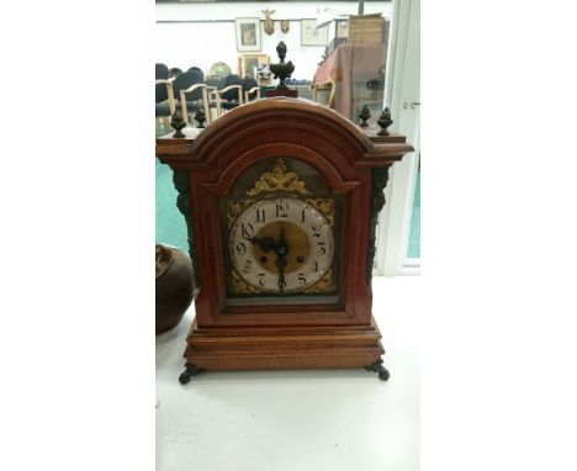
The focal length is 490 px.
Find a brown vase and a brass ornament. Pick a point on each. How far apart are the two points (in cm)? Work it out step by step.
Brown vase: pixel (173, 286), depth ≈ 81.7 cm
Brass ornament: pixel (279, 181), depth ≈ 69.6 cm
Difference in the image plane ≈ 24.3 cm
Depth difference = 81.7 - 69.6 = 12.1 cm
Total distance = sqrt(difference in the image plane^2 + depth difference^2) = sqrt(24.3^2 + 12.1^2) = 27.1 cm
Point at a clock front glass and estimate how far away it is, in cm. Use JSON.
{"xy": [281, 236], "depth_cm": 73.0}
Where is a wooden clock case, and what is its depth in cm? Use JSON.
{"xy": [361, 208], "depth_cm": 70.7}
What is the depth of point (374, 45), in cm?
95.9
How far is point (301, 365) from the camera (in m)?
0.775
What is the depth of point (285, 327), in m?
0.761
